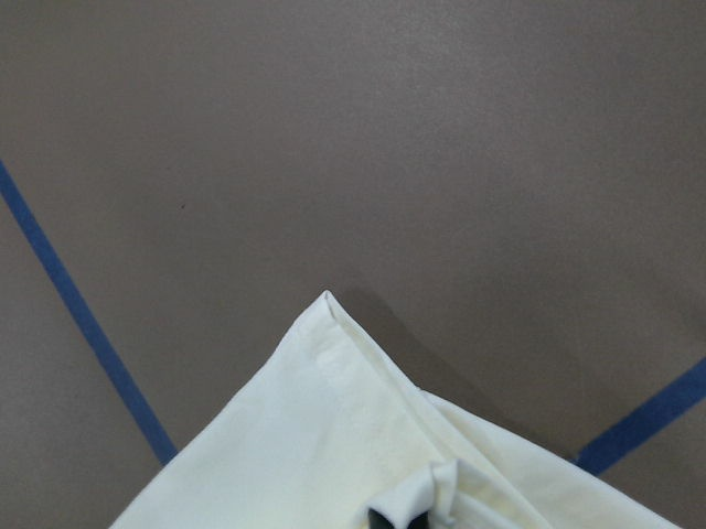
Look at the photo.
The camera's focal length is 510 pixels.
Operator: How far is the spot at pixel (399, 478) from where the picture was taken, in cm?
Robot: 18.1cm
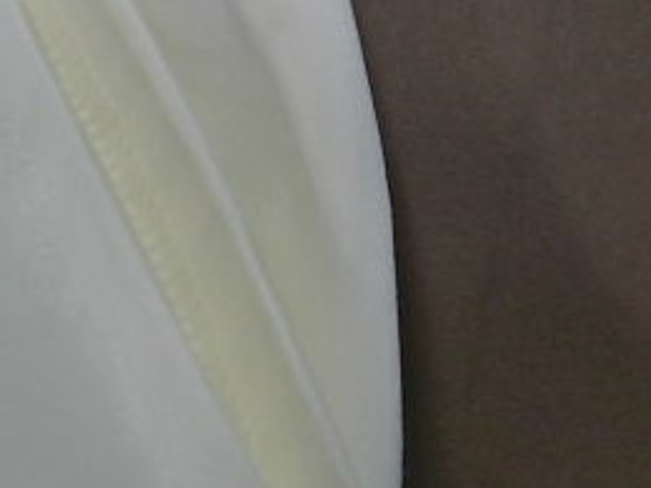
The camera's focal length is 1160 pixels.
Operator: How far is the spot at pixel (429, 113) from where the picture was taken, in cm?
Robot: 18.3cm
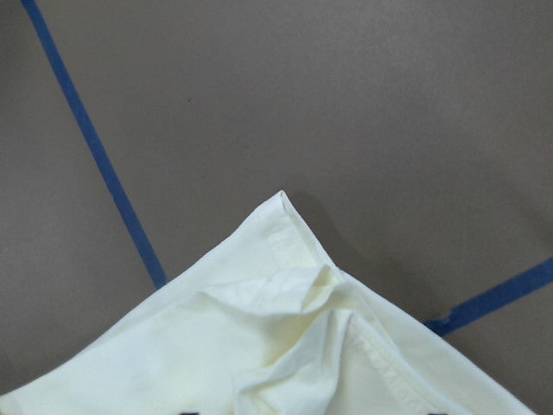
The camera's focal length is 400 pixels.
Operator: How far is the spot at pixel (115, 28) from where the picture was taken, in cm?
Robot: 27.7cm
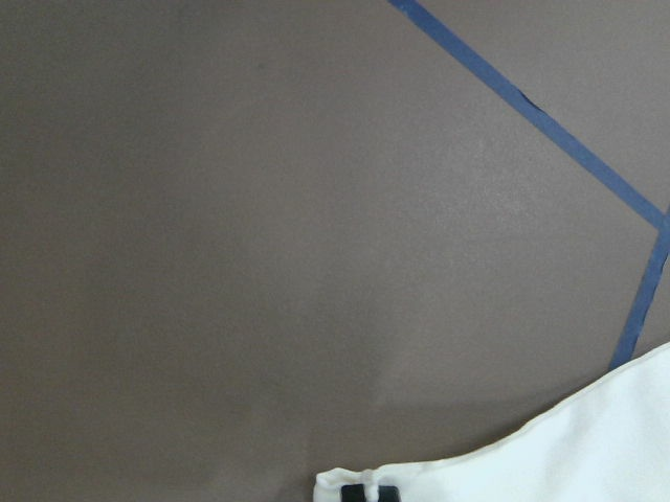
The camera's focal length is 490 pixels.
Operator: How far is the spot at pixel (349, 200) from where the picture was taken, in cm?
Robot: 19.0cm
